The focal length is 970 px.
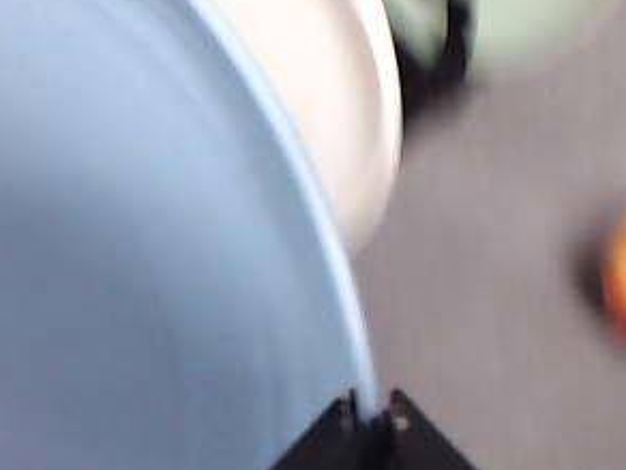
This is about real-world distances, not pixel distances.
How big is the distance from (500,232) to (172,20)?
37.3 centimetres

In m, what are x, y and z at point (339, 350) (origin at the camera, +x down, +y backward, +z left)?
(0.016, -0.135, -0.004)

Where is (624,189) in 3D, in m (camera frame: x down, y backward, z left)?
(-0.024, -0.500, -0.163)

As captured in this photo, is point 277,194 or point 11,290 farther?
point 11,290

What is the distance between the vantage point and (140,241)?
0.158m

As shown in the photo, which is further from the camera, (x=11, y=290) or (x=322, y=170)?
(x=322, y=170)

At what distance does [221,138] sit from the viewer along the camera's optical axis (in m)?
0.147

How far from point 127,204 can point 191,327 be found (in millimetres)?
22

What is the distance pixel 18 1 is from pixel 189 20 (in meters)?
0.032

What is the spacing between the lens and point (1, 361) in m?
0.175

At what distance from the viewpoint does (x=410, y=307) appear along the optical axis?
19.03 inches

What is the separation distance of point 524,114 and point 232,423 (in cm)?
39.7

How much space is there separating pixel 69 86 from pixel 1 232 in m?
0.030

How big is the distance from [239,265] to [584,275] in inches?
14.34

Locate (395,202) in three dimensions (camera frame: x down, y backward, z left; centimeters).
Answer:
(-1.7, -50.7, -4.3)

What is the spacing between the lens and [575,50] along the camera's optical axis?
0.535 meters

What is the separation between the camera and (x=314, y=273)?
143 millimetres

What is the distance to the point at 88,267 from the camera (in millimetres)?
164

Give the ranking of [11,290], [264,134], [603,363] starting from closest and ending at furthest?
[264,134], [11,290], [603,363]

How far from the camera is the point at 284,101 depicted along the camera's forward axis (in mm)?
433

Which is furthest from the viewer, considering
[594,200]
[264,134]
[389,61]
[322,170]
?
[594,200]

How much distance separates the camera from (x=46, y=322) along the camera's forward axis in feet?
0.557
